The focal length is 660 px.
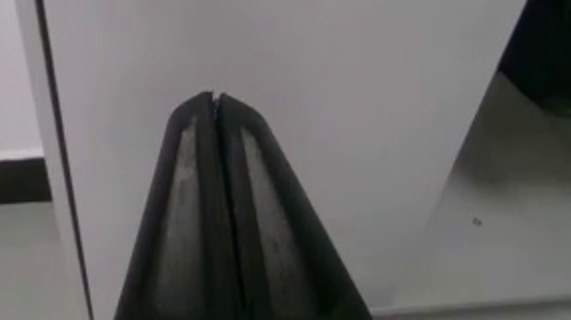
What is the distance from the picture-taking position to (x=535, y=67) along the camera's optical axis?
438 mm

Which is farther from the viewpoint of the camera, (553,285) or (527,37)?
(553,285)

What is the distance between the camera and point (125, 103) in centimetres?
32.3

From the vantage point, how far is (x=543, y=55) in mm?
448

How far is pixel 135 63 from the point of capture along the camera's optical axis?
0.308 meters

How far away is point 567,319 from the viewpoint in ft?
2.312

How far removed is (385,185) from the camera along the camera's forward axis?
0.425 m

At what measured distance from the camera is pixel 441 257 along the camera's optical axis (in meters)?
0.597

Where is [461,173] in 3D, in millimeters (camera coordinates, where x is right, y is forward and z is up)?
(159, 661, -11)

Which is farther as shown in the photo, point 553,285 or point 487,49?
point 553,285

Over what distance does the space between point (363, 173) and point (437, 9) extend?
11.4 cm

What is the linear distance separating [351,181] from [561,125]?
377 millimetres

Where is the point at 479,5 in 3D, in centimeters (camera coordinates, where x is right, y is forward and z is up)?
(9.1, 34.1, 7.6)

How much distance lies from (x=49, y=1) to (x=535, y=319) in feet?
1.930

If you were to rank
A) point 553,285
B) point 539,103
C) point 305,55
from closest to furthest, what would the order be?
point 305,55 < point 539,103 < point 553,285

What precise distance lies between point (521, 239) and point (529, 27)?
0.223m

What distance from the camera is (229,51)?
0.319 meters

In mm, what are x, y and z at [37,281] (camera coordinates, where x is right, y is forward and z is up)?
(-258, 658, -126)

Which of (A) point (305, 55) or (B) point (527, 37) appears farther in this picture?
(B) point (527, 37)

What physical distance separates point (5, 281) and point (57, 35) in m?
0.452

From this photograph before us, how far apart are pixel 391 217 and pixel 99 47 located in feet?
0.770

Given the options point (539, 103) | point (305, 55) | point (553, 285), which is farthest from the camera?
point (553, 285)

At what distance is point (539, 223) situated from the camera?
63.5 centimetres
